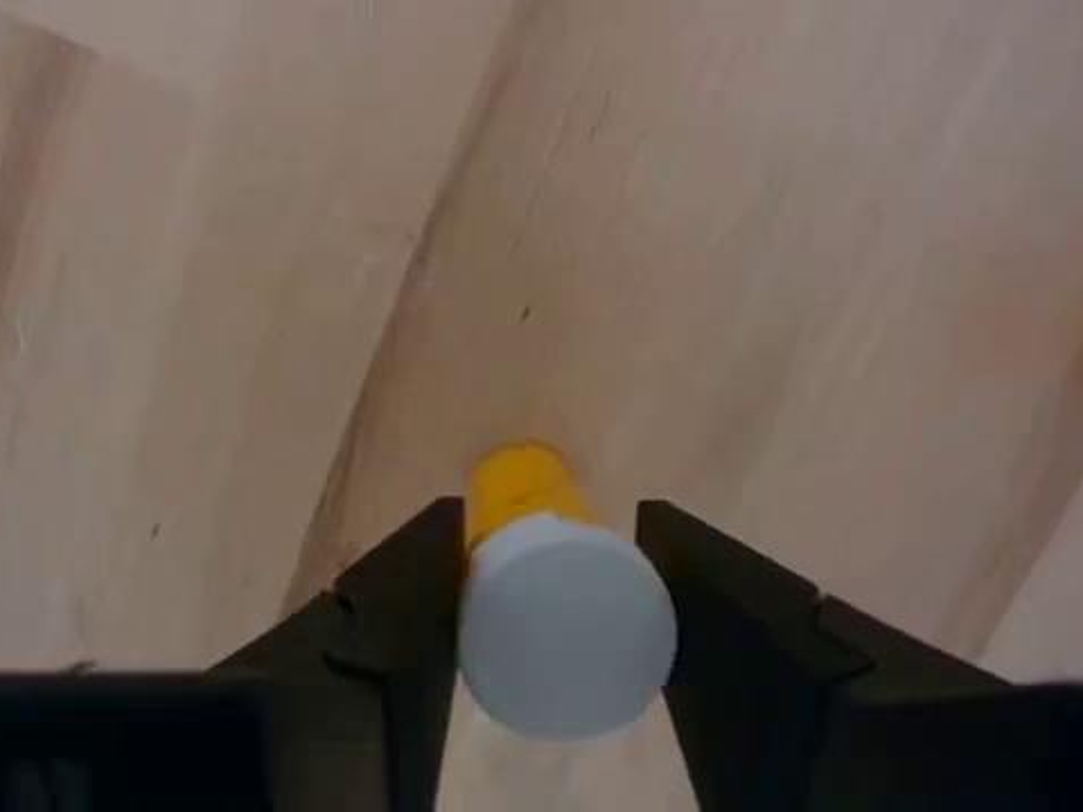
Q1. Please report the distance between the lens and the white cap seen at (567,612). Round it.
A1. about 8 centimeters

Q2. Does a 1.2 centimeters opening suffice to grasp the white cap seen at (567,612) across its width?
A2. no

